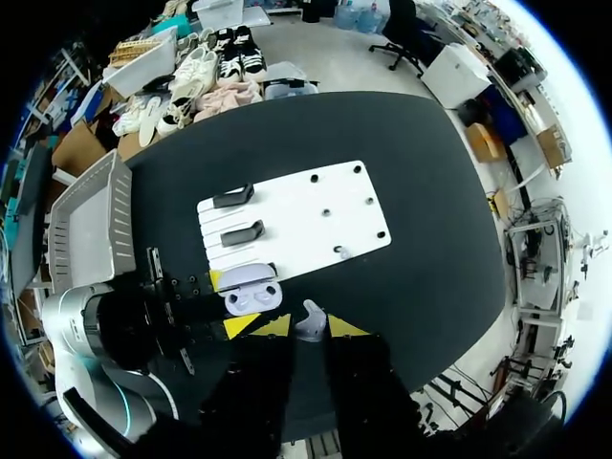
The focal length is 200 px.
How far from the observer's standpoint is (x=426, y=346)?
0.329 m

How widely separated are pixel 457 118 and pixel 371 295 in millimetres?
2400

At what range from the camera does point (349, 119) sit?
359 millimetres

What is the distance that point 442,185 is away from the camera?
0.372 meters

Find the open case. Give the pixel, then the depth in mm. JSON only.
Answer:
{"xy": [250, 292], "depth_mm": 158}

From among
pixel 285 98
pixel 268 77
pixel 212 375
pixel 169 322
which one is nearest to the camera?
pixel 169 322

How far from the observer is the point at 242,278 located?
15.0 centimetres

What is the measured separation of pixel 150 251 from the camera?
0.494 ft

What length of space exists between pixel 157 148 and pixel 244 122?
200 millimetres

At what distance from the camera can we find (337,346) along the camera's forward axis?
0.082 m

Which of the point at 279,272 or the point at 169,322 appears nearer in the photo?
the point at 169,322

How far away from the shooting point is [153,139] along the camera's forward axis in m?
0.531

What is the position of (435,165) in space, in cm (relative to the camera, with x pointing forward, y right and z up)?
(37.5, 28.7, 17.0)

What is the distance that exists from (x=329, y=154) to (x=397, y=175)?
5.49 inches

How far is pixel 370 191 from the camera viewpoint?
0.335 m

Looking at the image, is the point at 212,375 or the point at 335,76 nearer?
the point at 212,375

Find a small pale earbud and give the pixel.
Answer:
(311, 322)

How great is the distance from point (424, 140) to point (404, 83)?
69.83 inches

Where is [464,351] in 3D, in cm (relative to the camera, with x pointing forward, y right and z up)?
(34.1, 39.1, -28.3)
